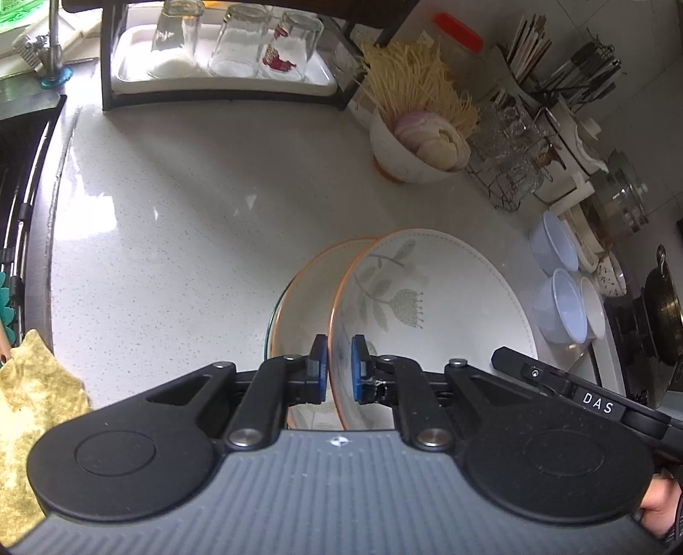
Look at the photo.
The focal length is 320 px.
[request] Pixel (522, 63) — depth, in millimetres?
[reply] 417 mm
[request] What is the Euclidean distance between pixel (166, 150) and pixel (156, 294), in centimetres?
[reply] 13.2 cm
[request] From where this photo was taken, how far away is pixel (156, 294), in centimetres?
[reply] 19.3 cm
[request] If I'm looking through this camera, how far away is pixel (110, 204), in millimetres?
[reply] 198 mm
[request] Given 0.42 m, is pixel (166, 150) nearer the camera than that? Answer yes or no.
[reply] yes
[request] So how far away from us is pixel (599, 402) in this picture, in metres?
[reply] 0.132 m
